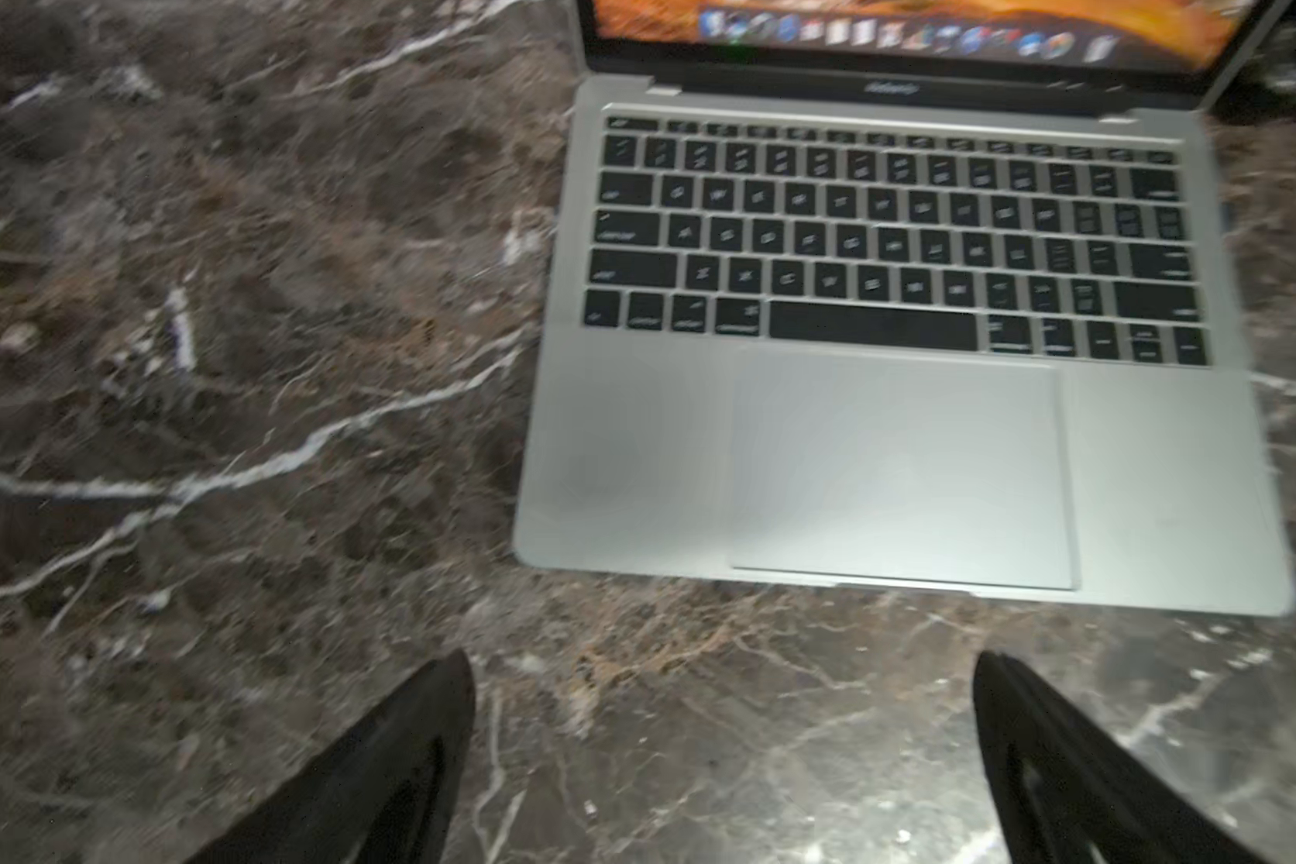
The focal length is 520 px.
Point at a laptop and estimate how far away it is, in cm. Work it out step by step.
Location: (896, 358)
Edge pixels: (557, 232), (1233, 271)
Apparent span = √((1233 - 557)² + (271 - 232)²) = 677 px
Real span ≈ 31.2 cm
Depth = focal length · real span / apparent span = 520 · 31.2 / 677 = 24.0 cm
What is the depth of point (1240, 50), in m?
0.232
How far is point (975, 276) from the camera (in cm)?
23.5
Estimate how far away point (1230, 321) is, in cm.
23.5
